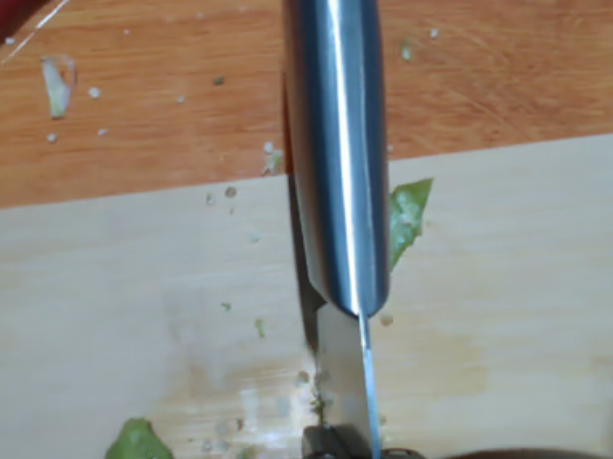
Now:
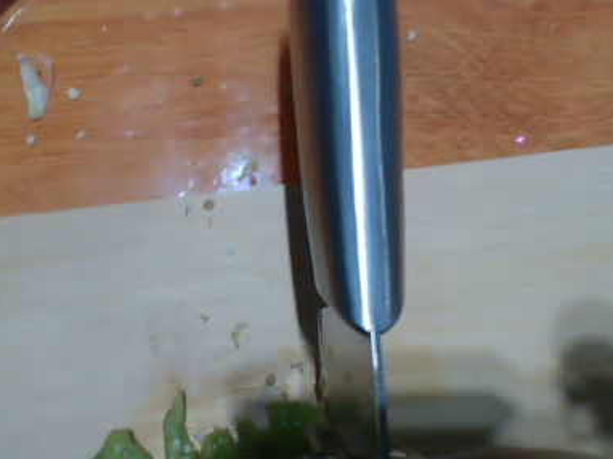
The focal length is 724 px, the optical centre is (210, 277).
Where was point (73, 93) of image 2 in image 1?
[94, 93]
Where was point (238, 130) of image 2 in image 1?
[260, 126]
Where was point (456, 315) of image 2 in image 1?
[491, 303]
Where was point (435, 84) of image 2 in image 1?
[460, 78]
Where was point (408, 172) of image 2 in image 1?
[435, 158]
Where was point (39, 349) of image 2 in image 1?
[54, 338]
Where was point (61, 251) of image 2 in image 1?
[80, 239]
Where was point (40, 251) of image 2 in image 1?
[59, 239]
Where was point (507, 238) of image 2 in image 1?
[542, 223]
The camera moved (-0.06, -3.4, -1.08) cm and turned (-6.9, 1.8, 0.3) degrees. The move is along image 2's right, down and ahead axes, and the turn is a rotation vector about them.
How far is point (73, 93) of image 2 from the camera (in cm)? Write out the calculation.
Same point in image 1: (94, 93)
Lens distortion: small
Corrected for the turn = (94, 93) rotated by (6.9, -1.8, -0.3) degrees = (64, -4)
Parallax in y = -4 - 93 = -97 px
Pixels from centre = -4 - 277 = -281 px
Depth = (focal length * move down - pixels from centre * move ahead) / parallax = (724 * (-3.4) - (-281) * (-1.08)) / (-97) = (-2461.6 - 303.48) / (-97) = -2765.08 / (-97) = 28.5 cm
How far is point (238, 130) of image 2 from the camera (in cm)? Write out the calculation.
Same point in image 1: (260, 126)
Lens distortion: small
Corrected for the turn = (260, 126) rotated by (6.9, -1.8, -0.3) degrees = (237, 32)
Parallax in y = 32 - 130 = -98 px
Pixels from centre = 32 - 277 = -245 px
Depth = (focal length * move down - pixels from centre * move ahead) / parallax = (724 * (-3.4) - (-245) * (-1.08)) / (-98) = (-2461.6 - 264.6) / (-98) = -2726.2 / (-98) = 27.8 cm
